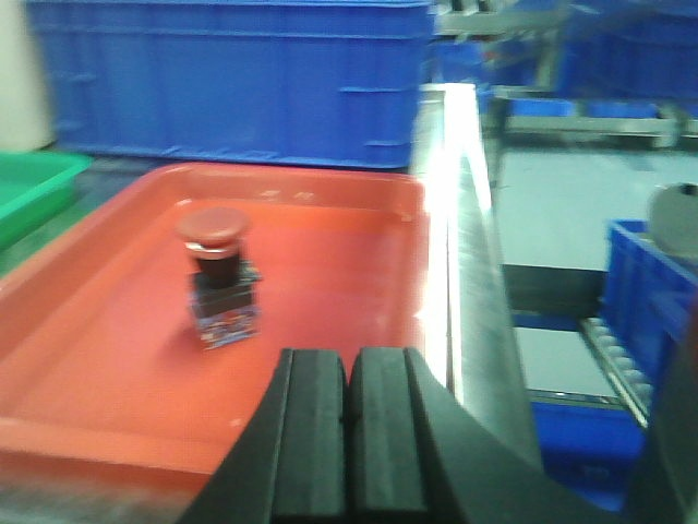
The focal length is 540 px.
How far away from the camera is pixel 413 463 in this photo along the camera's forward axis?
80mm

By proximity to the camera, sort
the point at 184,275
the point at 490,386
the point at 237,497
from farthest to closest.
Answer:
the point at 184,275
the point at 490,386
the point at 237,497

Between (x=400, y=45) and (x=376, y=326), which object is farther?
(x=400, y=45)

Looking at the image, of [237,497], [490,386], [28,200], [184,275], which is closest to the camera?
[237,497]

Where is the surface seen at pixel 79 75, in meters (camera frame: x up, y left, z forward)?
(0.182, 0.287, 0.585)

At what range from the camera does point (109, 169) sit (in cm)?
58.1

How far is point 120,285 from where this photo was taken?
376mm

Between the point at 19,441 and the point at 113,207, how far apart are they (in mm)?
228

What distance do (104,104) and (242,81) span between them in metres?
0.163

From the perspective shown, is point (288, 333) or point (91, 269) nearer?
point (288, 333)

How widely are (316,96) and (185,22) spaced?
147 millimetres

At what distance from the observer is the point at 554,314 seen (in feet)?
3.352

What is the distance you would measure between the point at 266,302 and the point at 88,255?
137mm

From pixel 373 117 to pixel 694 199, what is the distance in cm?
54.6

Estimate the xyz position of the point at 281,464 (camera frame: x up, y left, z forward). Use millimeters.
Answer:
(-31, 9, 78)

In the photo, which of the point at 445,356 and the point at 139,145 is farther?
the point at 139,145

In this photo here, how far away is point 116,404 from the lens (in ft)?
0.915

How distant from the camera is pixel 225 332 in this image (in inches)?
12.45

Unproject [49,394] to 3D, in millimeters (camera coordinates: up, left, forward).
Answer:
(-78, 156, 287)

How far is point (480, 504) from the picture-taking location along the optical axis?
0.064 m

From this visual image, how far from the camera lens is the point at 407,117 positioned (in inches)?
21.81

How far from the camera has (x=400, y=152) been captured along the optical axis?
562 millimetres

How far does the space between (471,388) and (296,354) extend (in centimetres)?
17.7
